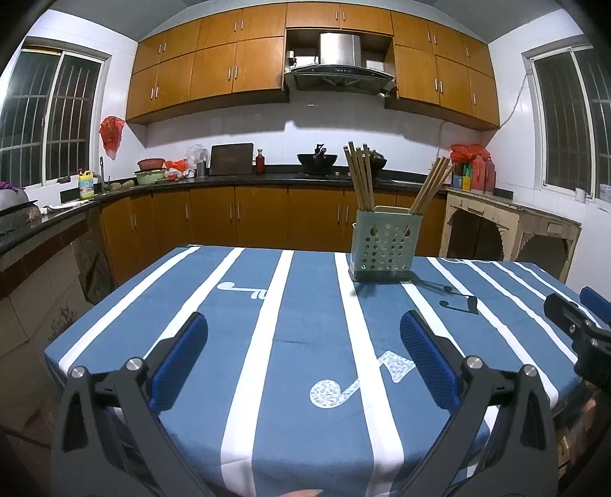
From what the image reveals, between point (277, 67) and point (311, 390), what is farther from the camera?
point (277, 67)

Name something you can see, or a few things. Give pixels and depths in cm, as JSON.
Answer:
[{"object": "chopstick-filled caddy", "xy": [386, 249], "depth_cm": 44.1}]

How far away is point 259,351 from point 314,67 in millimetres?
1836

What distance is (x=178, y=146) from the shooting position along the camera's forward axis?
2012mm

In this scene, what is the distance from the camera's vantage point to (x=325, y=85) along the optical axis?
164.1cm

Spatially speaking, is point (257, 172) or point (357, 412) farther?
point (257, 172)

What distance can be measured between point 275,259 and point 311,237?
1.122 meters

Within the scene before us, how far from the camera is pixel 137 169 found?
77.77 inches

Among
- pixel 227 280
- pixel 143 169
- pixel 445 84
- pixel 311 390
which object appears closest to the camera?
pixel 311 390

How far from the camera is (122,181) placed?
175.5cm

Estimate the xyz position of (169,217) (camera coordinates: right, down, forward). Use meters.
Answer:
(-1.098, -0.260, 1.669)

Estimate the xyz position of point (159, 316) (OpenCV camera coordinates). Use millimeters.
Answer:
(-231, 106, 308)

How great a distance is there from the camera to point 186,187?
1.587 meters

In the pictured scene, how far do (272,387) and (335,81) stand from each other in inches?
79.75

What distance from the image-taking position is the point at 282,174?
1860 mm

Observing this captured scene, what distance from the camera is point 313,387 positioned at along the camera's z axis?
220mm

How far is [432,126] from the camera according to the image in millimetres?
1825

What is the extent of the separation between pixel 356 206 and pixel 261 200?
0.662 metres
